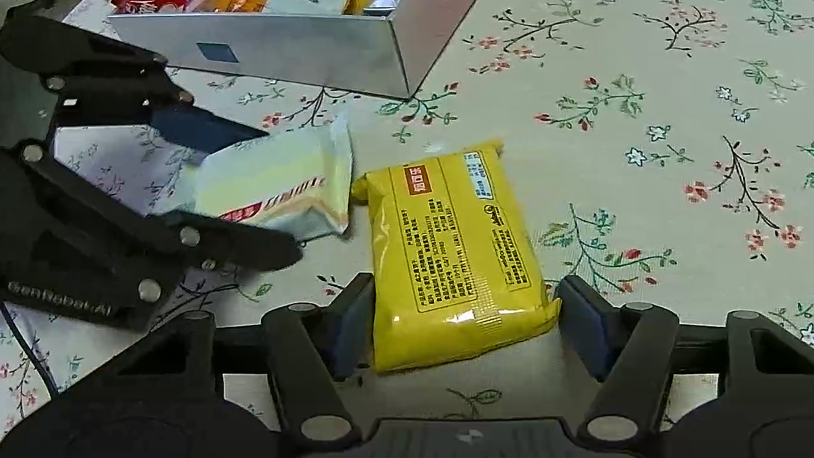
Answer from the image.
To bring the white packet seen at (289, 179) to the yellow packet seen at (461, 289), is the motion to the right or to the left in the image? right
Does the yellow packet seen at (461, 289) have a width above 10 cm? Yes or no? no
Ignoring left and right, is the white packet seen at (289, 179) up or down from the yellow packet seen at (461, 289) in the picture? up
